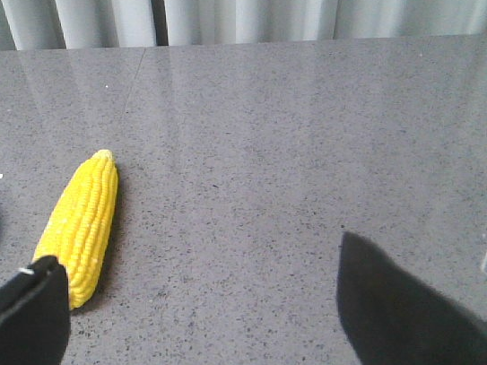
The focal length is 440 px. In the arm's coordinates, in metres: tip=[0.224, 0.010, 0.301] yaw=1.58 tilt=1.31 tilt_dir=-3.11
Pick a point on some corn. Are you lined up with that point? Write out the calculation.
Corn: at (77, 230)
Going straight down, the gripper lands: below the image
Error right in the image ≈ -0.109 m
Error up in the image ≈ 0.171 m
Image right, in the arm's axes = (cos(yaw), sin(yaw)) = (cos(1.58), sin(1.58)) = (-0.009, 1.000)
Image up, in the arm's axes = (-sin(yaw), cos(yaw)) = (-1.000, -0.009)
Move = error right · image right + error up · image up = -0.109 · (-0.009, 1.000) + 0.171 · (-1.000, -0.009) = (-0.170, -0.111) m
New position = tip + move = (0.224, 0.010) + (-0.170, -0.111) = (0.054, -0.101) m
Length of the move = √((-0.170)² + (-0.111)²) = 0.203 m
Lined up (within 0.02 m)? 0.203 ≥ 0.02, so no
